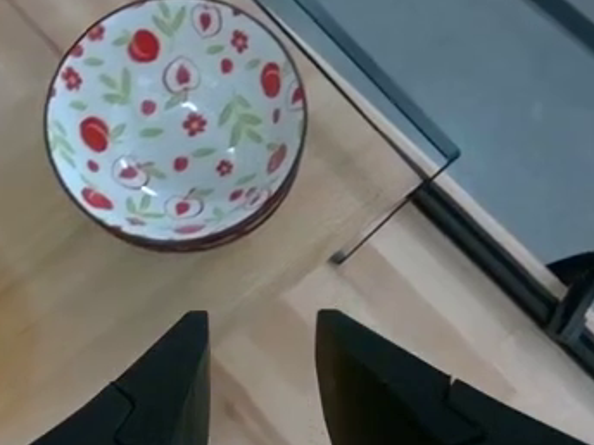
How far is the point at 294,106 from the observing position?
26.3 centimetres

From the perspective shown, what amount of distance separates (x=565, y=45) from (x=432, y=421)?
1886 millimetres

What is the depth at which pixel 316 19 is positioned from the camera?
335 millimetres

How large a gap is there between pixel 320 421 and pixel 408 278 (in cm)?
13.9

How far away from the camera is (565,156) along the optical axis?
1.616 meters

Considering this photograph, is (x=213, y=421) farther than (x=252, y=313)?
Yes

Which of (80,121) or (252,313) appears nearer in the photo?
(80,121)

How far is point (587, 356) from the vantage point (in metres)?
0.469

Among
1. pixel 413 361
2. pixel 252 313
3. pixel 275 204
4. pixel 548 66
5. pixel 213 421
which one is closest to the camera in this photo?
pixel 413 361

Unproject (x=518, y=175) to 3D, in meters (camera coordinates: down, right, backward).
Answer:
(-0.124, 0.578, -1.581)

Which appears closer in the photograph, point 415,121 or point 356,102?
point 415,121

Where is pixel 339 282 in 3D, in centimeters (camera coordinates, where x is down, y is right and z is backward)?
(5.0, 3.3, -47.5)

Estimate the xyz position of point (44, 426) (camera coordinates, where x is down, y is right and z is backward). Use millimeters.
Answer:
(109, -134, -279)

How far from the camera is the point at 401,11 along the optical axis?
5.546ft

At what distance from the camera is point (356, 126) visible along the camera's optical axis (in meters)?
0.355

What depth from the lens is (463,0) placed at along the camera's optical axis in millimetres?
1728

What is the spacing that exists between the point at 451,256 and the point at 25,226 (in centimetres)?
34.2

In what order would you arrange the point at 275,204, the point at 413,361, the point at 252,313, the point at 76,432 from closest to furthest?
the point at 76,432 → the point at 413,361 → the point at 275,204 → the point at 252,313

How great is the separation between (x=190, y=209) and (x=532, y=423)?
227 mm

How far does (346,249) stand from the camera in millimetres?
478

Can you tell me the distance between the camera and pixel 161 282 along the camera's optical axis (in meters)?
0.311

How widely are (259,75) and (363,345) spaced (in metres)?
0.211

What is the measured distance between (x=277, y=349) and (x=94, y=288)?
0.616 feet
